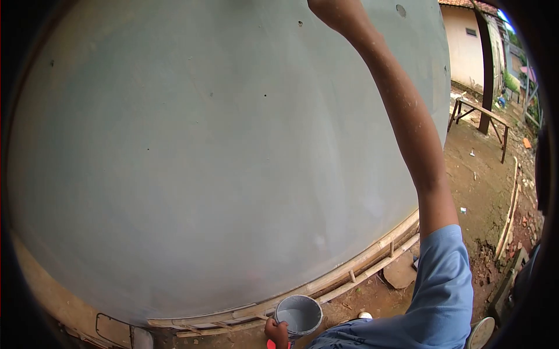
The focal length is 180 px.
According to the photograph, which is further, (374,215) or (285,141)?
(374,215)

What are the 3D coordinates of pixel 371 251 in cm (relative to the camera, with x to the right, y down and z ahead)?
(65.8, 57.5, 104.6)

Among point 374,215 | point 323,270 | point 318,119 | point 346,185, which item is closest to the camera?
point 318,119

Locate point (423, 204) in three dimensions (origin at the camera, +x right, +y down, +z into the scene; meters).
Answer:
(0.224, 0.053, 0.206)

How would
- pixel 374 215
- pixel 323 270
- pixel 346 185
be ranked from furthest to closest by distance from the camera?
pixel 323 270 > pixel 374 215 > pixel 346 185

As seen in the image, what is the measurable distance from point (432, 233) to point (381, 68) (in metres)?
0.237

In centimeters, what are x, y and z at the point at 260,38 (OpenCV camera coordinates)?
(-3.9, -28.6, 31.3)

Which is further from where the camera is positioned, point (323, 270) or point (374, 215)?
point (323, 270)

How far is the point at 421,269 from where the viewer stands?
168 mm

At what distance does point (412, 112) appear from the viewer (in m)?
0.185

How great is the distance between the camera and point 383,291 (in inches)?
43.40

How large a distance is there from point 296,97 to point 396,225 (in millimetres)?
1270

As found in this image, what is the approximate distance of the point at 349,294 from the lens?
4.012 ft

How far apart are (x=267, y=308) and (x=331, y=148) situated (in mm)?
1142

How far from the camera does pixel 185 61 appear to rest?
0.938 ft

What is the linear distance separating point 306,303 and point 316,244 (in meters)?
0.294

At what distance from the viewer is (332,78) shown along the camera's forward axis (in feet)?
1.347

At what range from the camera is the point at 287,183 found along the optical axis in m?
0.539

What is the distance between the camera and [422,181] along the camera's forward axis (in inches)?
8.48

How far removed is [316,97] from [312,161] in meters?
0.188

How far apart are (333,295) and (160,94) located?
169.1 centimetres

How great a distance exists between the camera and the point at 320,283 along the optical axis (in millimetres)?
1007

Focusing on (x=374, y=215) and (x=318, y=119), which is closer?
(x=318, y=119)
